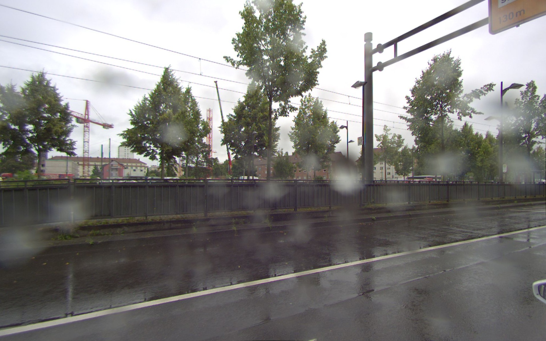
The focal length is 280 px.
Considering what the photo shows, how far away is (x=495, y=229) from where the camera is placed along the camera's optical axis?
7.65 m

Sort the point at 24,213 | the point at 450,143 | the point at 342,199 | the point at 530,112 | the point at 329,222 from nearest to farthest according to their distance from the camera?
the point at 24,213 → the point at 329,222 → the point at 342,199 → the point at 450,143 → the point at 530,112

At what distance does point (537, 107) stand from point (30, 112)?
37.6 meters

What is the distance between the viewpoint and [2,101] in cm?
2235

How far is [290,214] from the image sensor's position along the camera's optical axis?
8452mm

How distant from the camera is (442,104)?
44.4 ft

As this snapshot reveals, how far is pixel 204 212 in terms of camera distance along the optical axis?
23.5 feet

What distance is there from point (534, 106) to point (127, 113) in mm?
32151

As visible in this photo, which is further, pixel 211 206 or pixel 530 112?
pixel 530 112

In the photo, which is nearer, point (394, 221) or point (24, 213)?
point (24, 213)

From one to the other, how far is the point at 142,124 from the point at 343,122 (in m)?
20.5

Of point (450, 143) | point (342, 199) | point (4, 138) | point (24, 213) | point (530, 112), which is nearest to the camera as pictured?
point (24, 213)

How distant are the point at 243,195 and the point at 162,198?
84.2 inches

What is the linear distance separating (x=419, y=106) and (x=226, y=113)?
78.3 feet

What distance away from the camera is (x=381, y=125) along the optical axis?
29.0 metres

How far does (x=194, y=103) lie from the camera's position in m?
19.0

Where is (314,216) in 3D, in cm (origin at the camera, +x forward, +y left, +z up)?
(831, -116, -125)

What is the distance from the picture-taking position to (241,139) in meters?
35.7

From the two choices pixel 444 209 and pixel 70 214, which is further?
pixel 444 209

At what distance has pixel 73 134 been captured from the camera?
26383mm

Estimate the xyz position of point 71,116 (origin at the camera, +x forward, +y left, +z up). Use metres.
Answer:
(26.05, 18.95, 4.99)

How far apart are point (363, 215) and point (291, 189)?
2634 millimetres

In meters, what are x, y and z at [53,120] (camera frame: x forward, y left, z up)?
(23.17, 18.34, 4.18)
